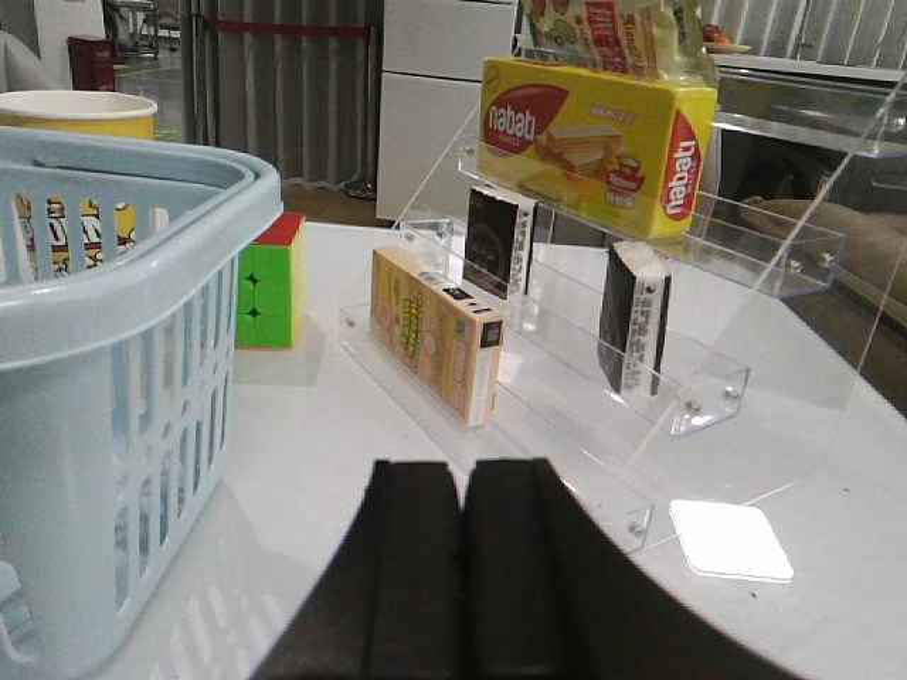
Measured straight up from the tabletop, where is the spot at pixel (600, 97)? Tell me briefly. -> It's 22.4 centimetres up.
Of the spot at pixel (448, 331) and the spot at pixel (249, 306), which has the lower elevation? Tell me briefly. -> The spot at pixel (249, 306) is lower.
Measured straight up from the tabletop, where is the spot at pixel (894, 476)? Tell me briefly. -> It's 0.0 centimetres up.
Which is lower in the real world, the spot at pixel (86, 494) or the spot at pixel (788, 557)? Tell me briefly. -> The spot at pixel (788, 557) is lower.
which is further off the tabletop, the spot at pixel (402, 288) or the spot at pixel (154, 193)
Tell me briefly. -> The spot at pixel (154, 193) is higher.
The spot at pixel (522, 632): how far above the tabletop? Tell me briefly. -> Its height is 20.9 centimetres.
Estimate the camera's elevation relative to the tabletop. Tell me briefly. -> The camera is at 27.0 centimetres.
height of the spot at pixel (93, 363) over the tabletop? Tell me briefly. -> Its height is 15.9 centimetres.
